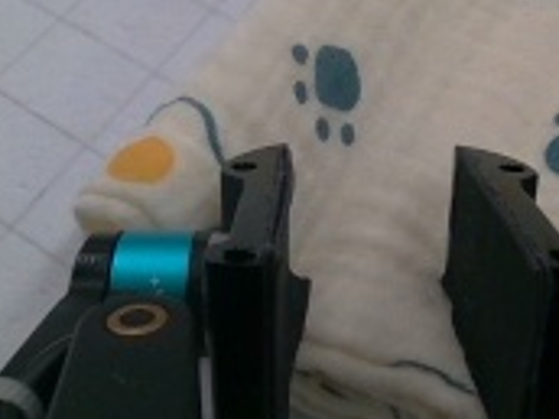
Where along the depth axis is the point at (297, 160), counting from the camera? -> 10.7 cm
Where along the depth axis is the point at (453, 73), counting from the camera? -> 12.4 cm
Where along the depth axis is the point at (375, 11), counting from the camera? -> 12.6 cm
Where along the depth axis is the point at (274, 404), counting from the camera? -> 7.4 cm
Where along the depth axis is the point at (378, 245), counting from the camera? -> 9.9 cm
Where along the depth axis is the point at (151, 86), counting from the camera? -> 13.5 cm
